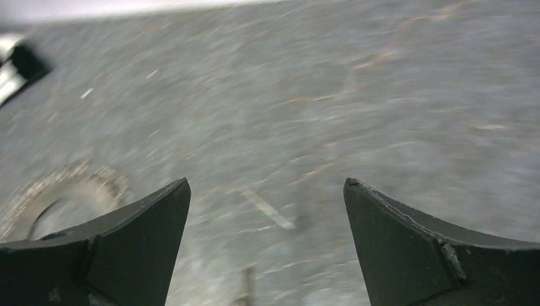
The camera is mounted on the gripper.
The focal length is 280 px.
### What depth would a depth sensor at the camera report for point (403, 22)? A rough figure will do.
36 centimeters.

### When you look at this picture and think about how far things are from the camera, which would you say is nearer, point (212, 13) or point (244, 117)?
Point (244, 117).

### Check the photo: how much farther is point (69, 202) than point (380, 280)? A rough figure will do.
22 centimeters.

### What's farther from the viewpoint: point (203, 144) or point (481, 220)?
Point (203, 144).

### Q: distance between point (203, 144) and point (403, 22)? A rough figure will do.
31 centimeters.

